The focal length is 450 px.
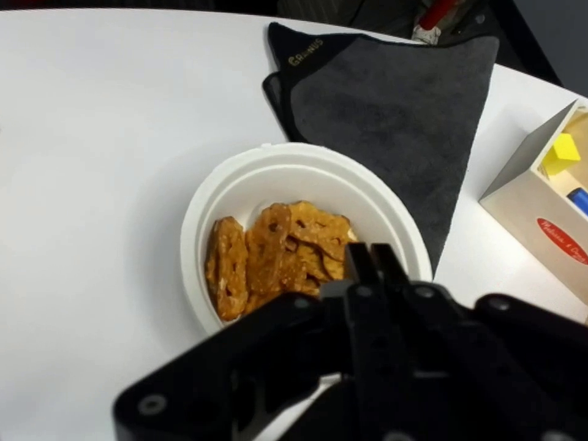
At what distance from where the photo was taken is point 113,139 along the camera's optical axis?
0.312 m

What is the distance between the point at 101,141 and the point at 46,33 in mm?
100

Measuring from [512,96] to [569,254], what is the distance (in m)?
0.203

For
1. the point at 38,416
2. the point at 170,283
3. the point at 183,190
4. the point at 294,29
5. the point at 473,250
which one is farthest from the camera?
the point at 294,29

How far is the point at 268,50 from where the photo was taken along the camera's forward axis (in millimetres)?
401

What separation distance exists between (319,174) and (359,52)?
7.53 inches

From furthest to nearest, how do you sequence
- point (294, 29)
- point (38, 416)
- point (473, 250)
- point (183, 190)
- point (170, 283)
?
point (294, 29) > point (473, 250) > point (183, 190) > point (170, 283) > point (38, 416)

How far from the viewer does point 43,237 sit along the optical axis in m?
0.270

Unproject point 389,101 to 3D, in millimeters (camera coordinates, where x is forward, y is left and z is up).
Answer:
(411, -87, 108)

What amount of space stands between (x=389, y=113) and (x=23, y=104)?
0.285 metres

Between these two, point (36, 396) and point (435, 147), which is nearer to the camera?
point (36, 396)

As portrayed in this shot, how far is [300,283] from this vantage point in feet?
0.892

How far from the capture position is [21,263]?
10.20 inches

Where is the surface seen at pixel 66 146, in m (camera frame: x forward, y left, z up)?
(0.299, 0.153, 0.050)

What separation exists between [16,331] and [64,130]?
0.135m

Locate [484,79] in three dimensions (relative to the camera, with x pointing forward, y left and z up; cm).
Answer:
(46.4, -19.4, 14.4)

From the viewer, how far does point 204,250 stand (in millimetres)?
259

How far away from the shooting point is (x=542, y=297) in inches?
15.33

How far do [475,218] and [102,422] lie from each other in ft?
1.244

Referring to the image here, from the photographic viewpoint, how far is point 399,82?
432 millimetres

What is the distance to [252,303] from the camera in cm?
26.9

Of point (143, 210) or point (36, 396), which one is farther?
point (143, 210)

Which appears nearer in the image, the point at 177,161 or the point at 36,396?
the point at 36,396
